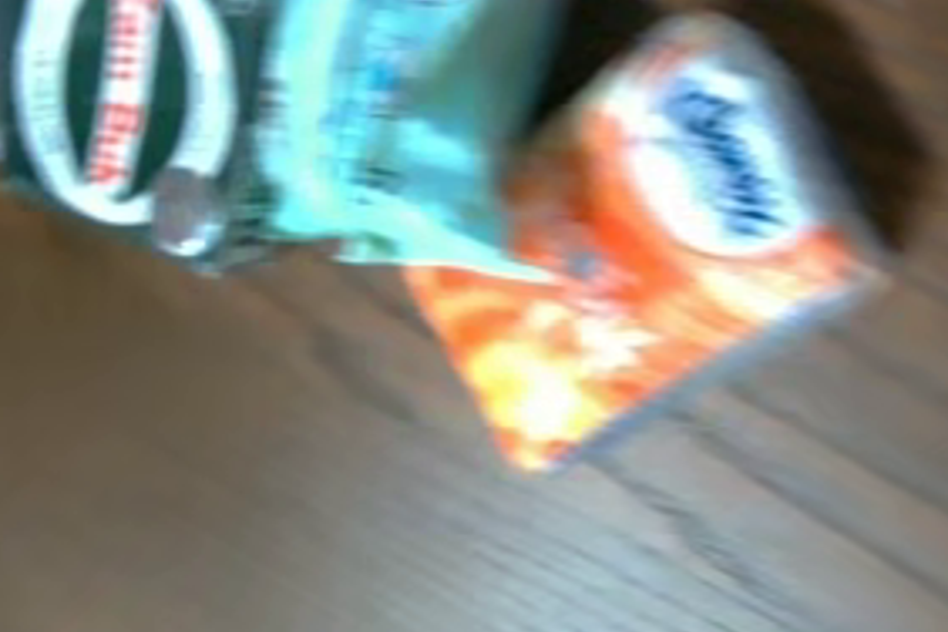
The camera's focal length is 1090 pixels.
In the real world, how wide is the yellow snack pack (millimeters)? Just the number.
48

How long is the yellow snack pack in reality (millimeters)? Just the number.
76

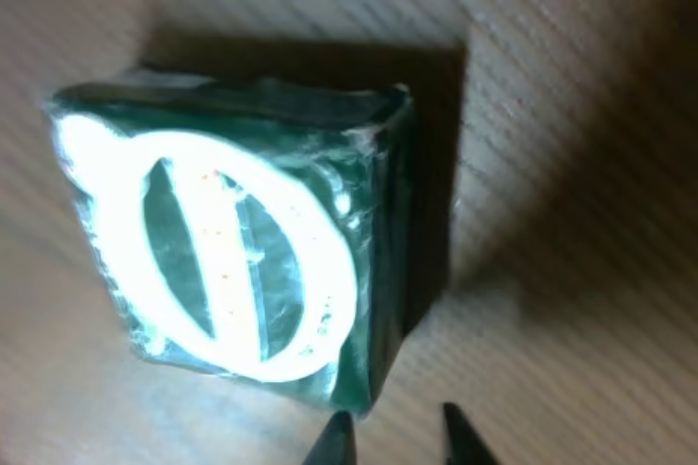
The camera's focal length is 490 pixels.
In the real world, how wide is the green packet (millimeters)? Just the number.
64

